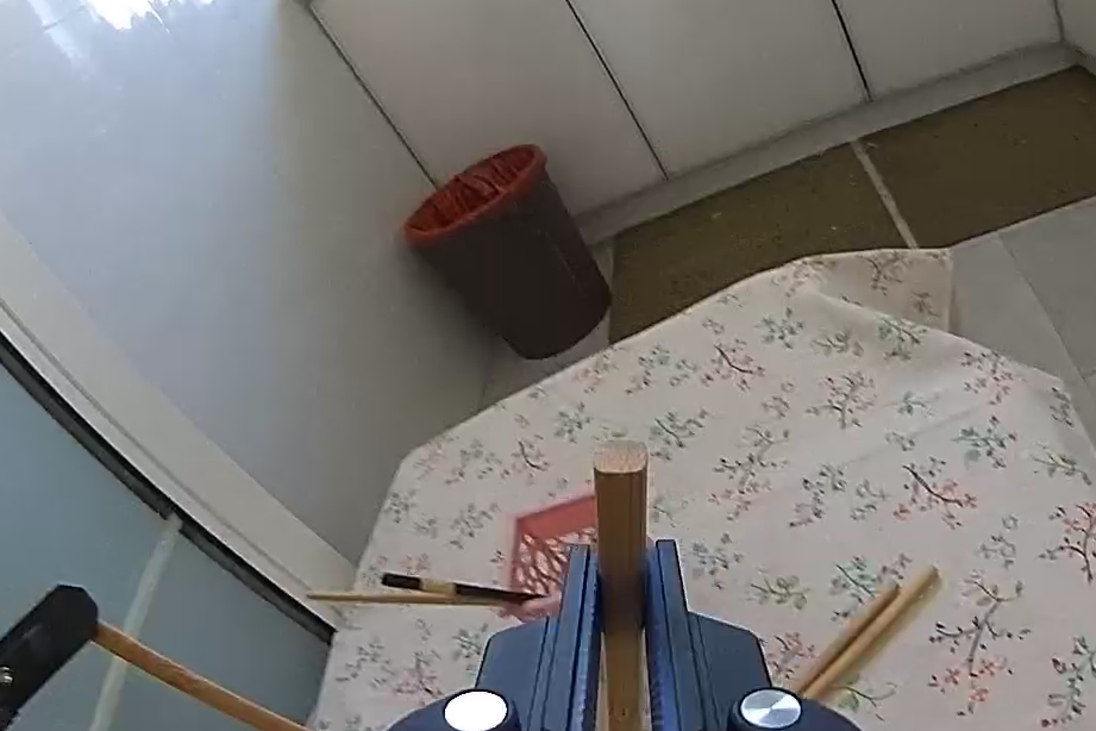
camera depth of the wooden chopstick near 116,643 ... 17.4 cm
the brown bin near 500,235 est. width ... 22.0 cm
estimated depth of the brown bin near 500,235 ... 107.9 cm
